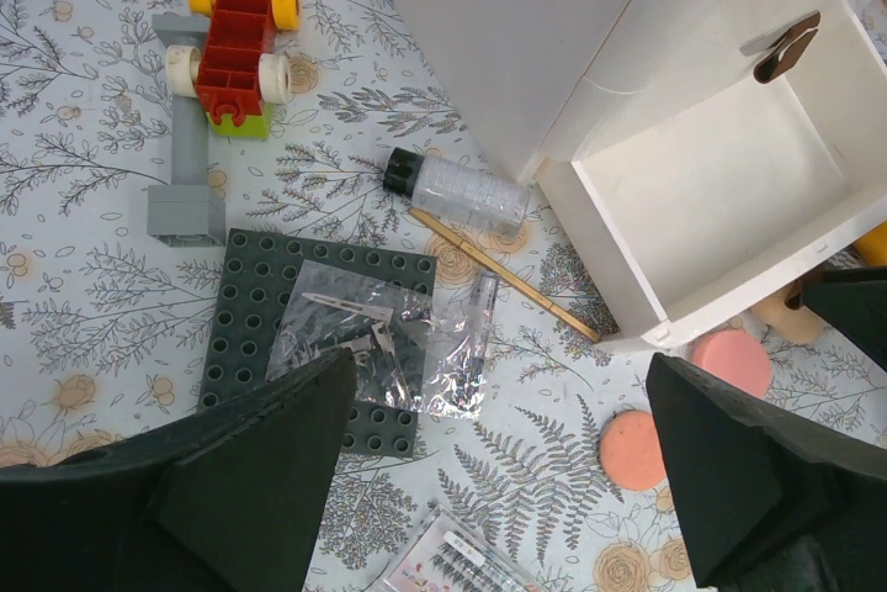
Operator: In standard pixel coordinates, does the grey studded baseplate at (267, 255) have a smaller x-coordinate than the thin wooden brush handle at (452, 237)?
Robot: yes
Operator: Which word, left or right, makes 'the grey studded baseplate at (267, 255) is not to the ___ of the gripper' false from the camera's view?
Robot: left
